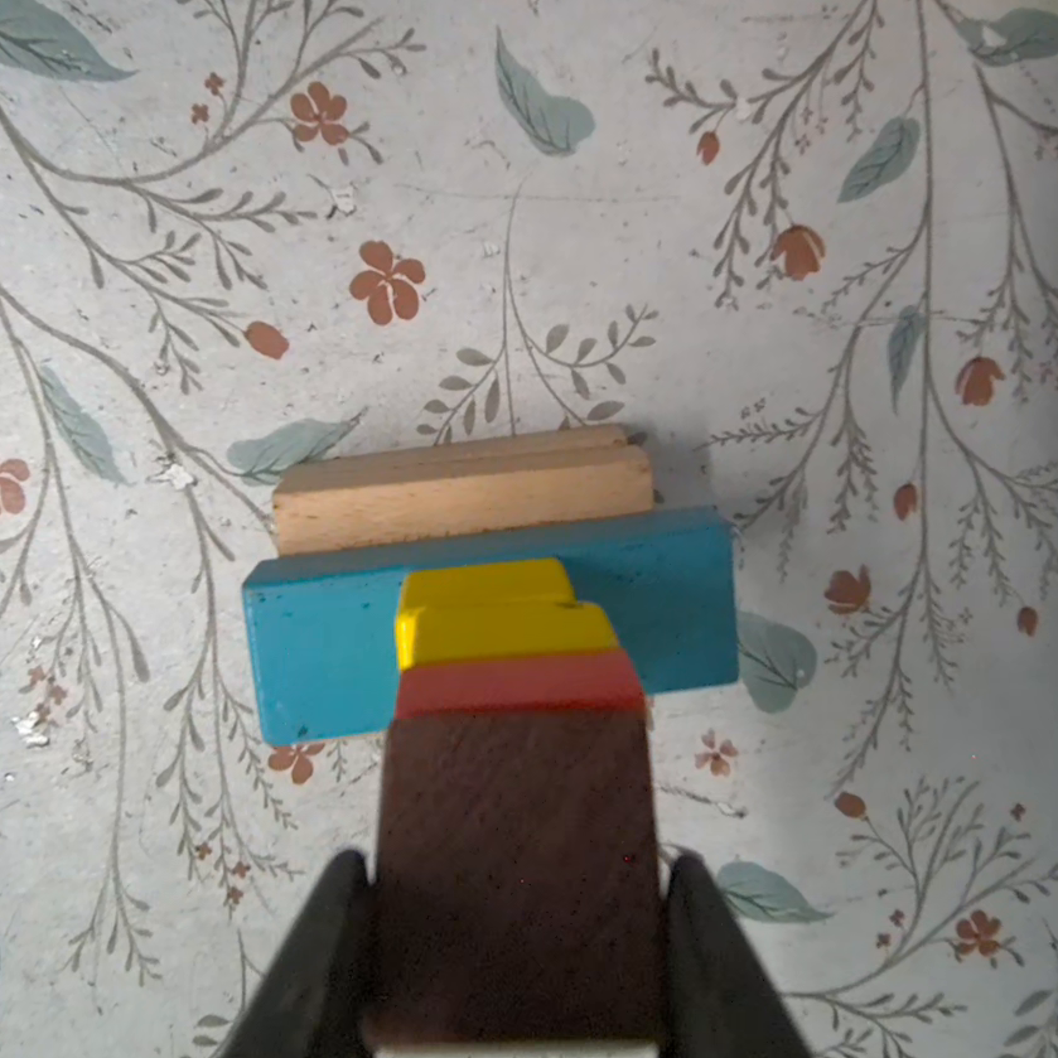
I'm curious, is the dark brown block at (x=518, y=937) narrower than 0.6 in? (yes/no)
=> No
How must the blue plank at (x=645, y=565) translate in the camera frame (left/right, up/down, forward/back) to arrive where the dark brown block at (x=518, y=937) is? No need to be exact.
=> 1 in to the left, 1 in down, 3 in back
